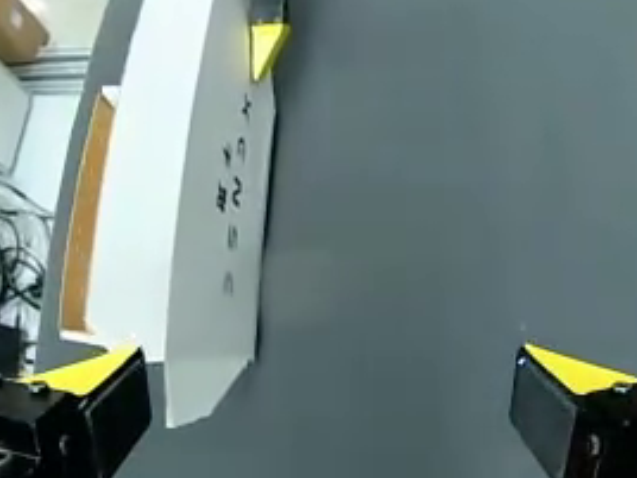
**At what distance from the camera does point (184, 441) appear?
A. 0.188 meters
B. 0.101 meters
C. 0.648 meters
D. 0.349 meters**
D

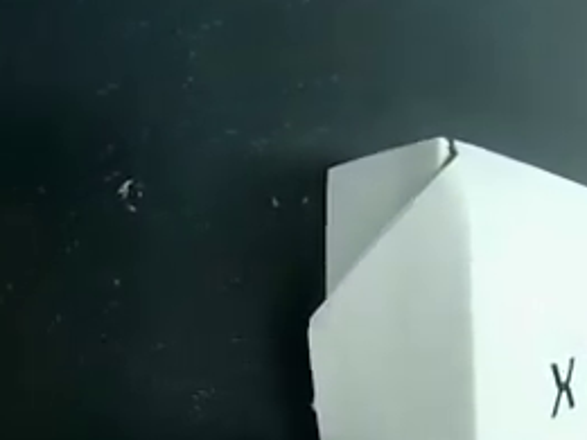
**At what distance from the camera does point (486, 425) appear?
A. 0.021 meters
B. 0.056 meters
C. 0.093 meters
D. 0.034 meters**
C

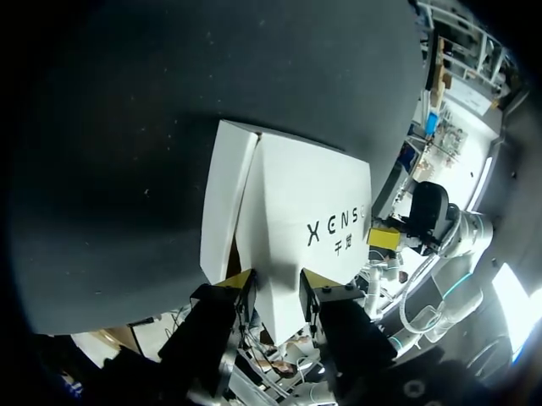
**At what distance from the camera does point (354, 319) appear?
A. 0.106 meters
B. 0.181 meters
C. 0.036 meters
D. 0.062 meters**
D

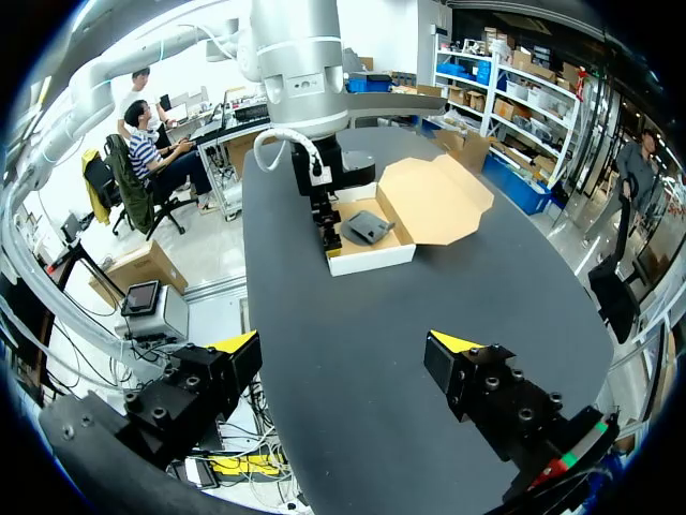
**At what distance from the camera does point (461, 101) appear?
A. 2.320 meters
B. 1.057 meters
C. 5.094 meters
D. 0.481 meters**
A

